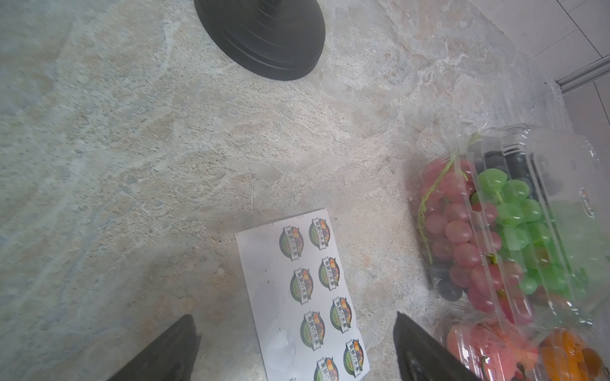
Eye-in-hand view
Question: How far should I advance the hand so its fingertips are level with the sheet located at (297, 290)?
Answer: The sheet located at (297, 290): 4.2 cm.

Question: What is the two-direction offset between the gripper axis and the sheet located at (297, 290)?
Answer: Go 0.1 cm to the right and 3.0 cm down.

